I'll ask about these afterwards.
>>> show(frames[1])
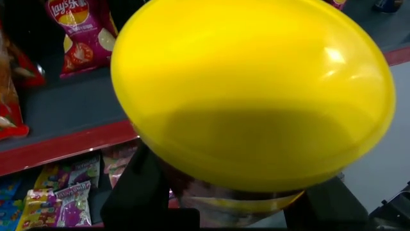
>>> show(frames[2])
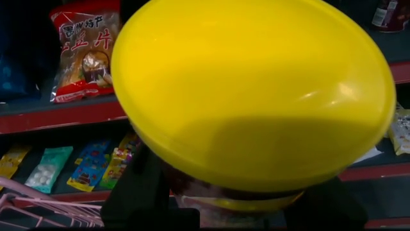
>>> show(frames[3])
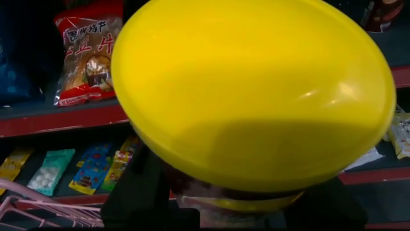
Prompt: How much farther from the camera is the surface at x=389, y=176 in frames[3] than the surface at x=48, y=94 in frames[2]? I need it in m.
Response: 0.171 meters

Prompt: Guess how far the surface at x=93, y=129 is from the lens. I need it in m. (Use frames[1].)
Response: 0.359 meters

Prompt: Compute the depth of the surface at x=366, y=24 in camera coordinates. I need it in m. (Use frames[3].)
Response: 0.497 meters

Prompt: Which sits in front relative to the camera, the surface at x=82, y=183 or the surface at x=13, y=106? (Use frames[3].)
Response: the surface at x=13, y=106

